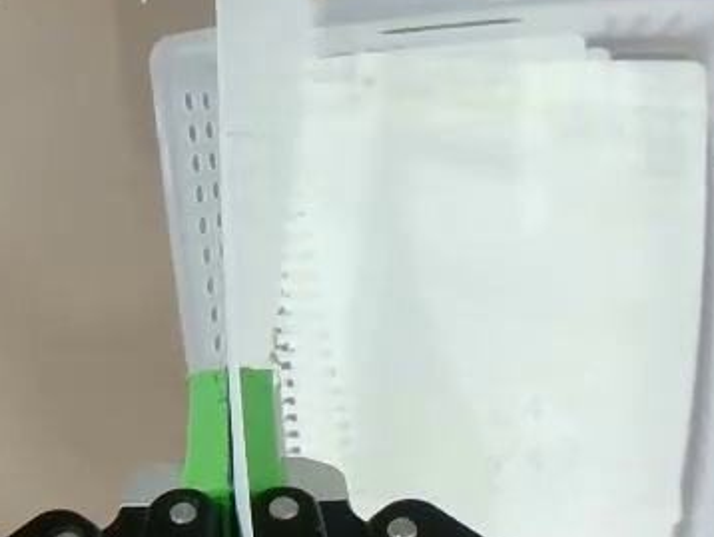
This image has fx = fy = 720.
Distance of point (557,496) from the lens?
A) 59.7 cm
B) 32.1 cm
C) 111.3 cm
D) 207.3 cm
B
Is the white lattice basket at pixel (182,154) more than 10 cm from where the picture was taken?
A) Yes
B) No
A
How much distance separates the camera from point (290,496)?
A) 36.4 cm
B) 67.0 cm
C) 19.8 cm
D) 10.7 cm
D
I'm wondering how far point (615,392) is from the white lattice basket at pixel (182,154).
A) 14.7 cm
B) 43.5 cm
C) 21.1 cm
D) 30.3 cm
C
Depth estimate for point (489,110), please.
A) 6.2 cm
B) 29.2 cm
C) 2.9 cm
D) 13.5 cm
B
